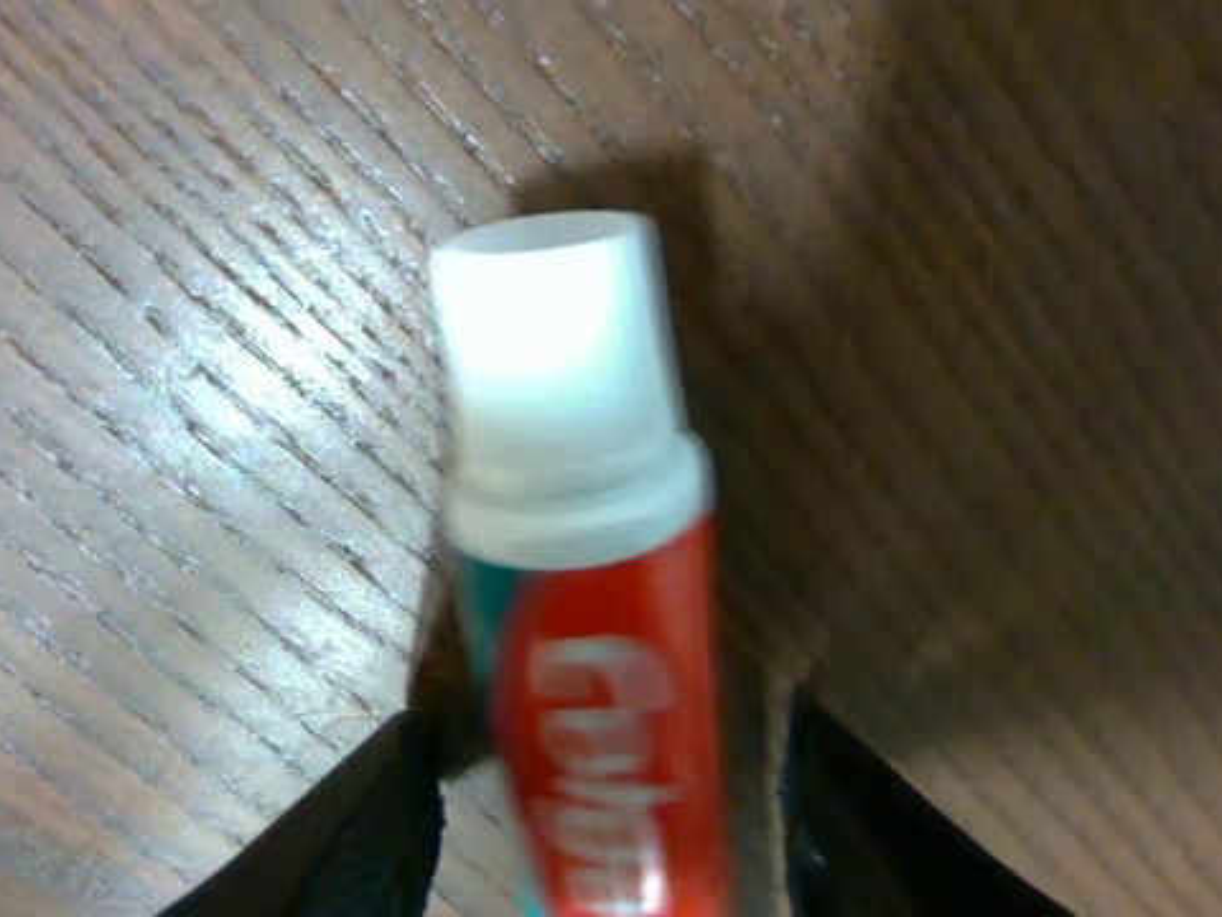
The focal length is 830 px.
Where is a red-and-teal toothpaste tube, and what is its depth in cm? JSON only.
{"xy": [576, 495], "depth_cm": 6.8}
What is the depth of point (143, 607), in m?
0.09
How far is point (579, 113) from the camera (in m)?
0.07
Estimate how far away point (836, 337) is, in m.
0.08
